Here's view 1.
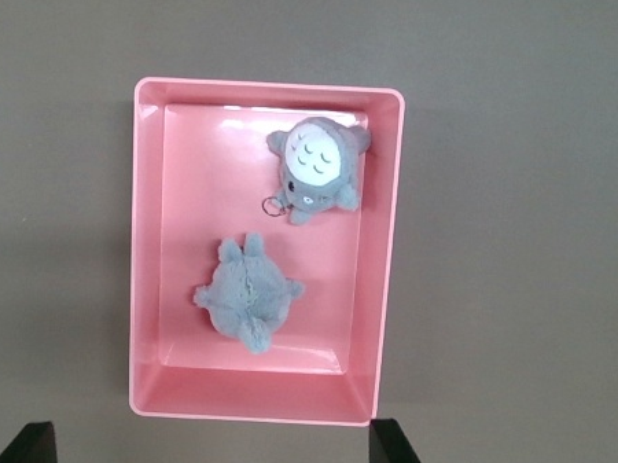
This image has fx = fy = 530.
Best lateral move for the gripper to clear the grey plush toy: left.
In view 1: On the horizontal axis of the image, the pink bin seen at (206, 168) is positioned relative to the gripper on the left.
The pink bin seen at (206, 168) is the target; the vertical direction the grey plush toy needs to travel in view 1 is up.
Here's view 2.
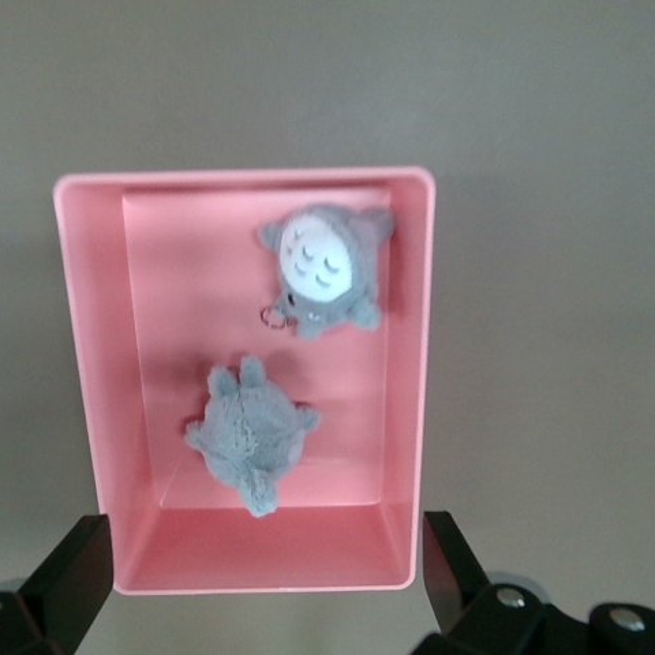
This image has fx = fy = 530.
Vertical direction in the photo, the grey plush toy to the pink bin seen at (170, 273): up.
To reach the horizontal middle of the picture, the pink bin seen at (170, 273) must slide right.
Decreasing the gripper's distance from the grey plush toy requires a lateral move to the left.
